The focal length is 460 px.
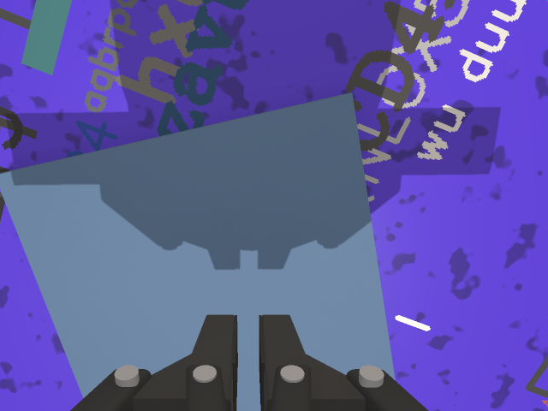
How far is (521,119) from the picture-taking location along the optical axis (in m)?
0.136

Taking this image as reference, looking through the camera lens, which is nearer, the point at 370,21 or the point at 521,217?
the point at 370,21

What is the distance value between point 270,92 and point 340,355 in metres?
0.088

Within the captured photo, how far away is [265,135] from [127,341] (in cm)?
8.1

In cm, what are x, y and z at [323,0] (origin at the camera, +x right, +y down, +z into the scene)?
(1.3, -5.4, 12.2)

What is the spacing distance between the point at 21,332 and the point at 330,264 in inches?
4.09

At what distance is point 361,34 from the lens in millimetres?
126

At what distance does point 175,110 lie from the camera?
0.128 metres

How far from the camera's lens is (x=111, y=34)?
0.121 meters

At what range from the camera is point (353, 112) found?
13.0 centimetres

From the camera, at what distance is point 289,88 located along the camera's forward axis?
12.9cm

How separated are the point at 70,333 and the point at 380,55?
0.127 metres

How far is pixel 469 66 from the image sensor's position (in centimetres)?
13.0

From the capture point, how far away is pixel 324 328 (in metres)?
0.150

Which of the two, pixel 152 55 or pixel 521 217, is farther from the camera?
pixel 521 217

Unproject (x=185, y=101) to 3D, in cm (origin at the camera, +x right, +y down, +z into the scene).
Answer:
(-2.5, -2.9, 12.8)
